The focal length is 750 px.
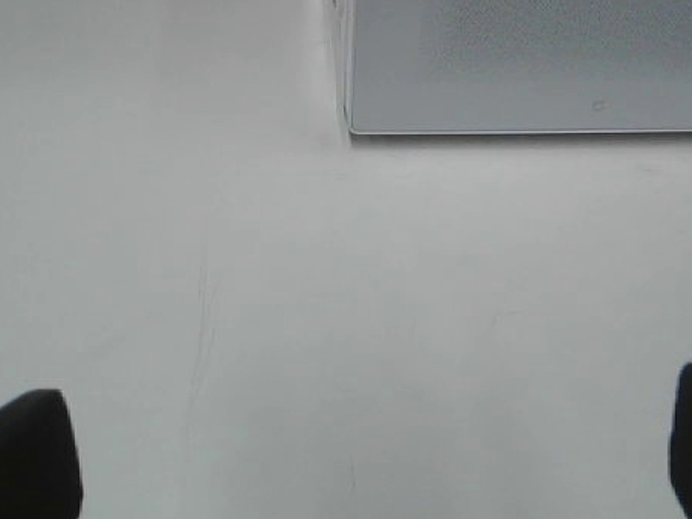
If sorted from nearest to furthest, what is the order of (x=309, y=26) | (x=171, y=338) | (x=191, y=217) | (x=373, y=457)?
(x=373, y=457), (x=171, y=338), (x=191, y=217), (x=309, y=26)

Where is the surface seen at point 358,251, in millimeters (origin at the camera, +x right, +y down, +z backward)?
(8, -6, -503)

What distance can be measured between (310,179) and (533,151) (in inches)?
6.79

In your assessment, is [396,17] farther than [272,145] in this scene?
No

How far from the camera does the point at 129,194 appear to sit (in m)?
0.54

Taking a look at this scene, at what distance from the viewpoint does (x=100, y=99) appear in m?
0.60

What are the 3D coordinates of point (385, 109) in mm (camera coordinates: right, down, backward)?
(29, -109, -541)

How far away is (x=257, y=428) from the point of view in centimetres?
41.7

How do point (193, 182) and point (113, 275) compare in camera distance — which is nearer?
point (113, 275)

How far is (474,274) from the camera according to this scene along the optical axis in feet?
1.61

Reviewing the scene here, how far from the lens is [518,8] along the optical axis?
0.49 metres

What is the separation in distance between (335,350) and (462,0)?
0.24 meters

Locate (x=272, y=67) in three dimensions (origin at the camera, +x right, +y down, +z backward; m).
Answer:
(-0.062, -0.162, -0.638)

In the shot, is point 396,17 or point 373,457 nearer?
point 373,457

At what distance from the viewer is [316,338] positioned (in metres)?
0.46

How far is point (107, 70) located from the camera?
0.63 meters

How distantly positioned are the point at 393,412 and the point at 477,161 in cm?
22.5

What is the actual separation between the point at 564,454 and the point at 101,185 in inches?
14.03

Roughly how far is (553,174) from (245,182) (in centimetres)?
22.7

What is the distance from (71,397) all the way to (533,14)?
0.37m

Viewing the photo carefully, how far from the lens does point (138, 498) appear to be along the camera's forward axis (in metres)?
0.39

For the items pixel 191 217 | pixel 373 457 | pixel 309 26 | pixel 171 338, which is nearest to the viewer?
pixel 373 457

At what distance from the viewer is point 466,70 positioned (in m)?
0.52
